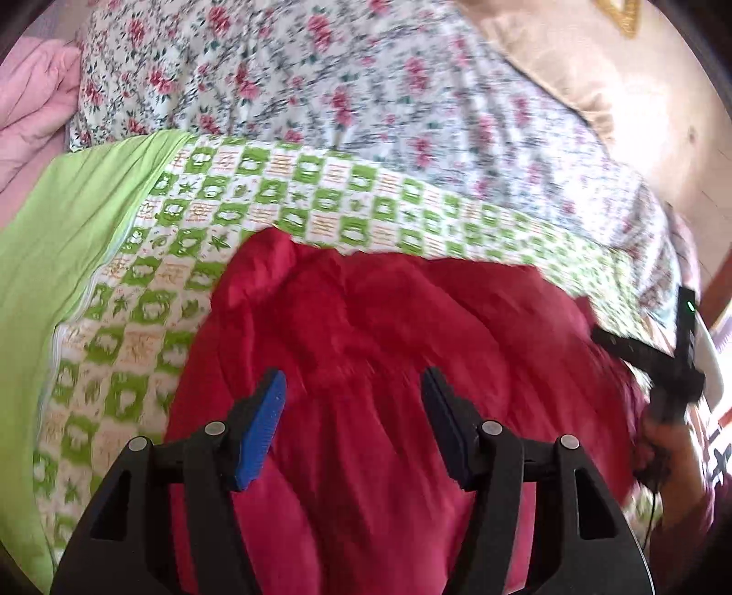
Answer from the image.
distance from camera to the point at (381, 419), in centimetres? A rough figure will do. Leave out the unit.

13

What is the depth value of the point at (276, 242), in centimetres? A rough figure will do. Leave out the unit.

20

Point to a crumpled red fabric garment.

(389, 348)

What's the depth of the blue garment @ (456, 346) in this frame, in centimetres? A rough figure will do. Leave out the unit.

blue garment not found

